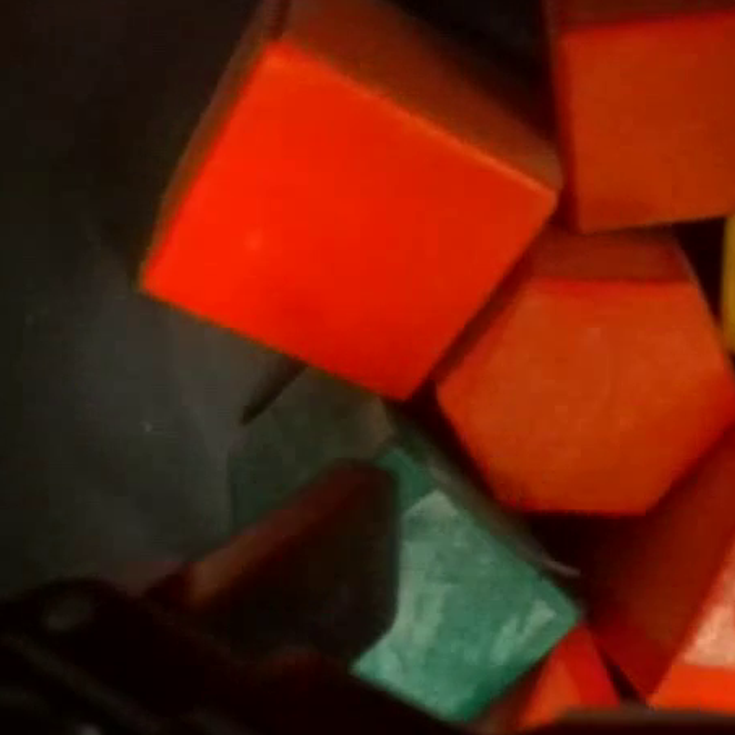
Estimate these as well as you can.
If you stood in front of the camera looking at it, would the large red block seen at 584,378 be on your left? yes
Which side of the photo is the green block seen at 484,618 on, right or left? right
